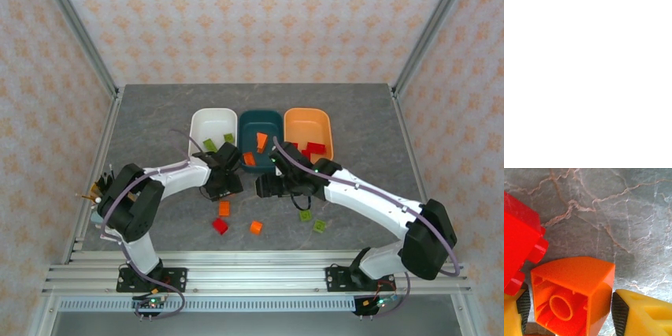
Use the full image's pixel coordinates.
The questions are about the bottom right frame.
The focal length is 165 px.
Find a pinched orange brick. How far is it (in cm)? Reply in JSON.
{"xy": [575, 281], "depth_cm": 6.9}
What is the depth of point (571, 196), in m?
0.079
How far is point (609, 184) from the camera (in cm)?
8.1
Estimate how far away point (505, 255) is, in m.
0.050
